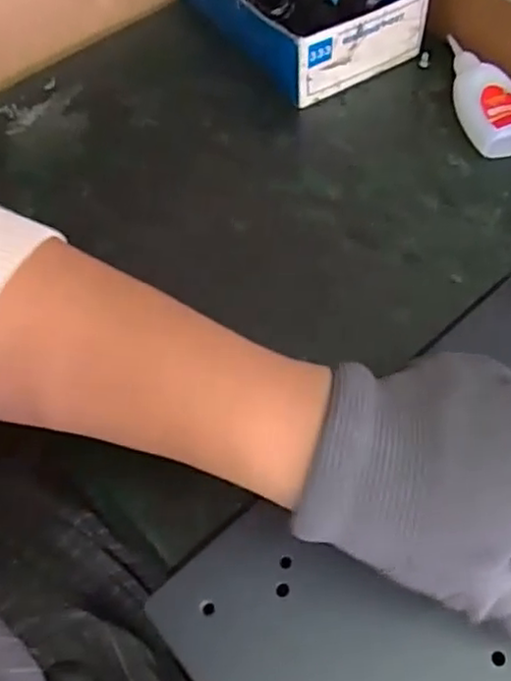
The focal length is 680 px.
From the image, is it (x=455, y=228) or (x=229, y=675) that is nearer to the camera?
(x=229, y=675)

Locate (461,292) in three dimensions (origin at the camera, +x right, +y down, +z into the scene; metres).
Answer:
(0.112, -0.026, 0.362)

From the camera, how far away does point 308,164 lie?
1.359 feet

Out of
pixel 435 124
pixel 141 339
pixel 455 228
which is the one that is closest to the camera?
pixel 141 339

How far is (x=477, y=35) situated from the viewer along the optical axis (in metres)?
0.436

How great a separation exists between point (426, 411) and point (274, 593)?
107 millimetres

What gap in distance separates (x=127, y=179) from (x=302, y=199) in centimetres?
10.7

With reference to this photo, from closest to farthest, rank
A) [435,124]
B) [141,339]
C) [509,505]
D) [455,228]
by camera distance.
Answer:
[509,505] → [141,339] → [455,228] → [435,124]

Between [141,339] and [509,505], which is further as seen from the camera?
[141,339]

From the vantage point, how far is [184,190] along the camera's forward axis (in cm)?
41.2

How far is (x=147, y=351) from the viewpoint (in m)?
0.252

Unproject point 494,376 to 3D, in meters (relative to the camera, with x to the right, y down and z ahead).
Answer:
(0.085, 0.013, 0.237)

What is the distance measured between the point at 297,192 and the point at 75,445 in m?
0.222

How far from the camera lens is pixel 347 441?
0.743ft

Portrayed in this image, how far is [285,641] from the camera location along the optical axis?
0.900ft

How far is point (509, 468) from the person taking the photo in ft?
0.692

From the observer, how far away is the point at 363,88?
45.0cm

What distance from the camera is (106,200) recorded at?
410 mm

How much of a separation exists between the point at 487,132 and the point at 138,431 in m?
0.276

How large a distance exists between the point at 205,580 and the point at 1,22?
38.4 centimetres

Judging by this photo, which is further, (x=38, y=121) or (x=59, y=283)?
(x=38, y=121)

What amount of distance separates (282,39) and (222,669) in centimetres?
33.8

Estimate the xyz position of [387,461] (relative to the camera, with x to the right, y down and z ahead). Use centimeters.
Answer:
(4.3, 3.9, 22.2)
